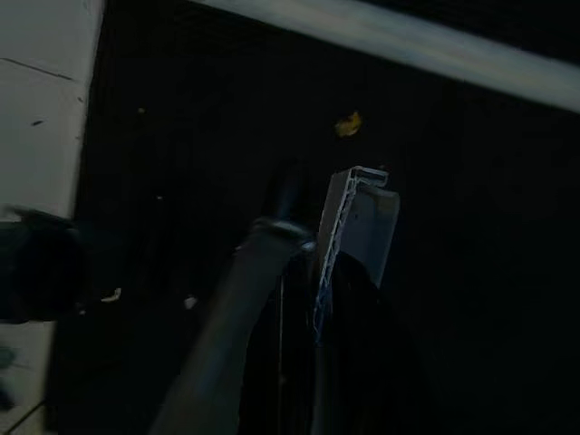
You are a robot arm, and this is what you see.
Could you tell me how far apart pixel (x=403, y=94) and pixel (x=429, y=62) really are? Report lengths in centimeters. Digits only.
6.5
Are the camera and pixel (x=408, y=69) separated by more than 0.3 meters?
yep
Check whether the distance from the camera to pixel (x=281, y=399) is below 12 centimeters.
yep
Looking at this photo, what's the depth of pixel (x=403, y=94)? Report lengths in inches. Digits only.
23.7
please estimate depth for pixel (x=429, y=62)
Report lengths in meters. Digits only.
0.592
